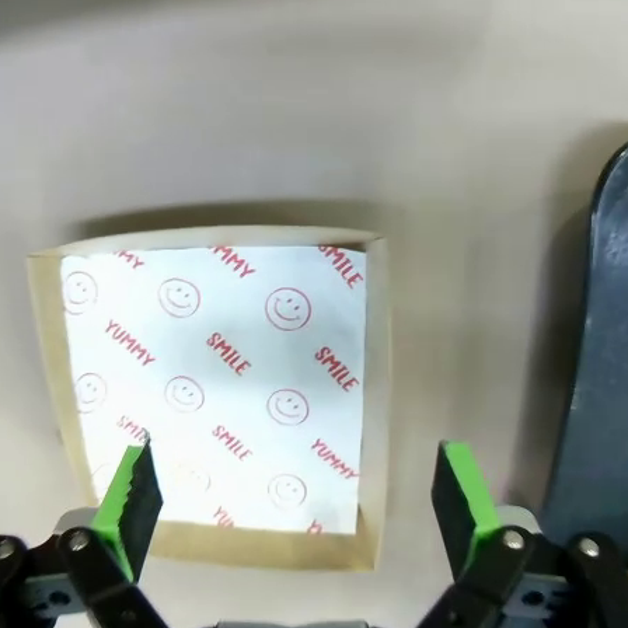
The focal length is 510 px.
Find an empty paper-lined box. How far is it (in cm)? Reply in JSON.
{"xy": [222, 376], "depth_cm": 21.0}
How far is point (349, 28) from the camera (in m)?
0.162
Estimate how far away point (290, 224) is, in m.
0.188
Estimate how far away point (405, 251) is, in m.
0.185
